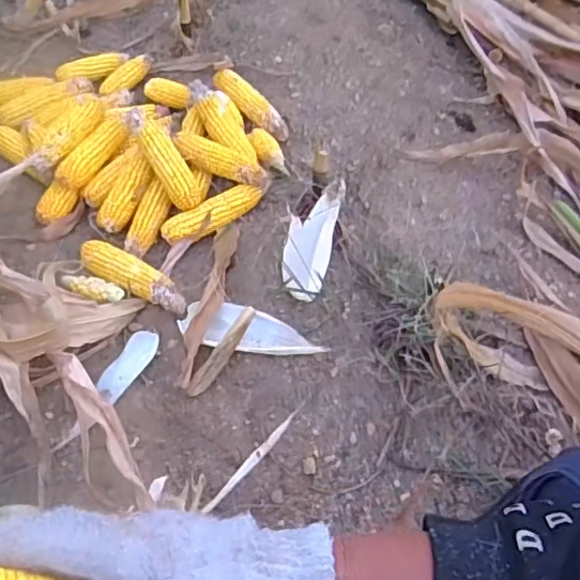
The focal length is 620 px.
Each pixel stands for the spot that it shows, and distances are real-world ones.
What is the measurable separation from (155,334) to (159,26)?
0.682 m

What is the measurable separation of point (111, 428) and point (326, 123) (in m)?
0.633

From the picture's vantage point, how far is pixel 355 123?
1083 millimetres

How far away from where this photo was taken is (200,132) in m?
1.065

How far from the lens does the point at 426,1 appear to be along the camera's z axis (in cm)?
146.0

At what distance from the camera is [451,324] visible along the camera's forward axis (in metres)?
0.807

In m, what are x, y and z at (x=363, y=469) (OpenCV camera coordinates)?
(0.099, 0.241, 0.833)

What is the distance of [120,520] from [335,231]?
735 mm

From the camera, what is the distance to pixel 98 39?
1239 millimetres

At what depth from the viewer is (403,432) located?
85.2 centimetres

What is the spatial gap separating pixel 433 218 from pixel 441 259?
82 mm

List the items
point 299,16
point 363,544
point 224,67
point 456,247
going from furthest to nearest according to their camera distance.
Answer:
point 299,16 > point 224,67 > point 456,247 > point 363,544

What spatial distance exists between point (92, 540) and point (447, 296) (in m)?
0.558

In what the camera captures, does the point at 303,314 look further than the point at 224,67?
No

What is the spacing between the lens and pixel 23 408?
771 millimetres

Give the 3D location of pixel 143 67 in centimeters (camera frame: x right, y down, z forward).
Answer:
(-27.2, -41.4, 115.2)

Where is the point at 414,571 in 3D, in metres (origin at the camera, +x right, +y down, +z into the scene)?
(0.059, 0.133, 0.291)

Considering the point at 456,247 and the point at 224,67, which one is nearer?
the point at 456,247

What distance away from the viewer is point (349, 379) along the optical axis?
0.895m

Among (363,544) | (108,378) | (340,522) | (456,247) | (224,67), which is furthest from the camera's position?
(224,67)

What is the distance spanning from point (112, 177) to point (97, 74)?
0.860ft

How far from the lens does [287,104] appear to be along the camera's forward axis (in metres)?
1.108

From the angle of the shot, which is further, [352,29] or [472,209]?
[352,29]
